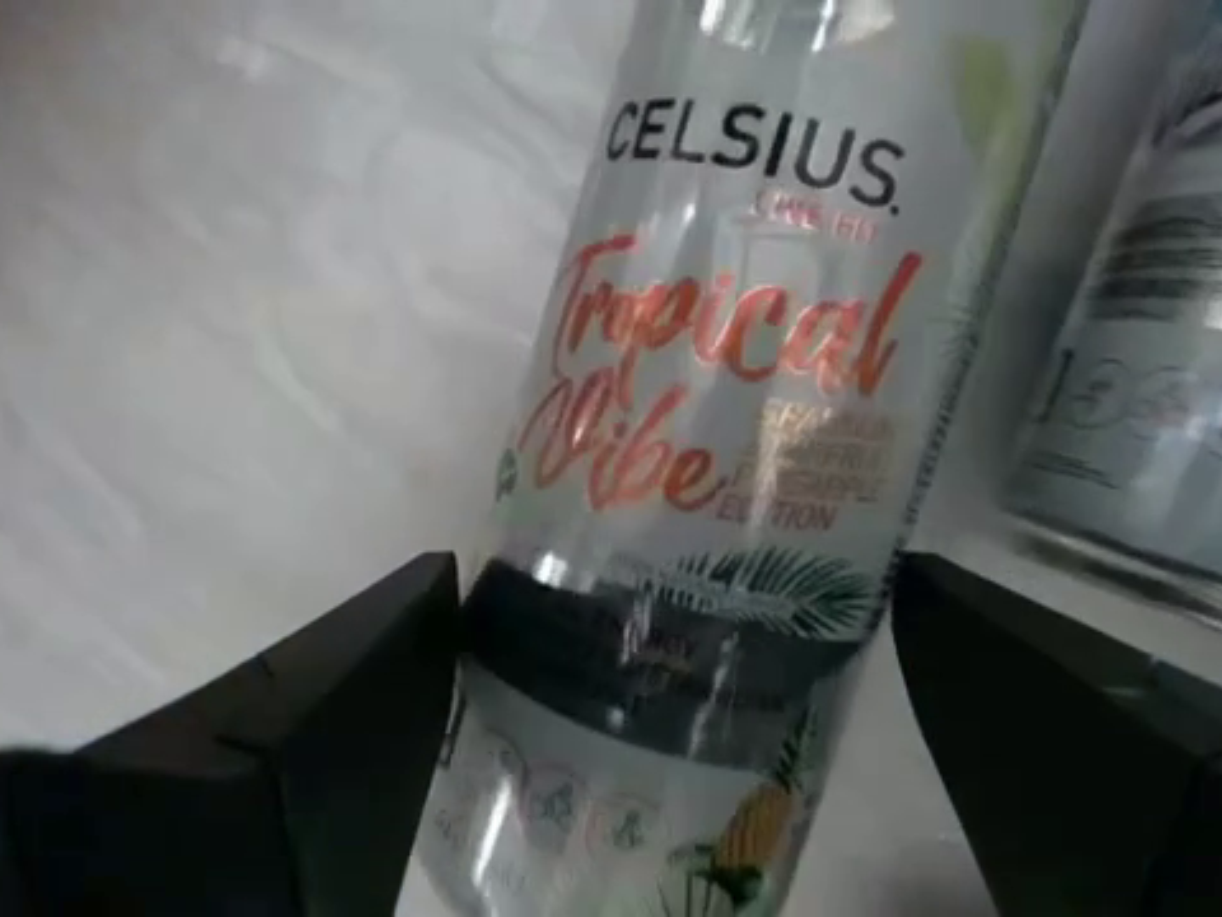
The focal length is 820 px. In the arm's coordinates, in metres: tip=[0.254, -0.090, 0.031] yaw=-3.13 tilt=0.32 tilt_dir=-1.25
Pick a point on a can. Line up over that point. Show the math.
Can: at (1220, 480)
Spot straight below the gripper: (691, 597)
Gap right in the picture ≈ 0.066 m
Gap up in the picture ≈ 0.016 m
Picture right, in the arm's axes = (cos(yaw), sin(yaw)) = (cos(-3.13), sin(-3.13)) = (-1.000, -0.012)
Picture up, in the arm's axes = (-sin(yaw), cos(yaw)) = (0.012, -1.000)
Move = gap right × picture right + gap up × picture up = 0.066 × (-1.000, -0.012) + 0.016 × (0.012, -1.000) = (-0.066, -0.017) m
Target = tip + move = (0.254, -0.090) + (-0.066, -0.017) = (0.188, -0.107) m
Length of the move = √((-0.066)² + (-0.017)²) = 0.068 m
Lined up before moving (within 0.02 m)? 0.068 ≥ 0.02, so no
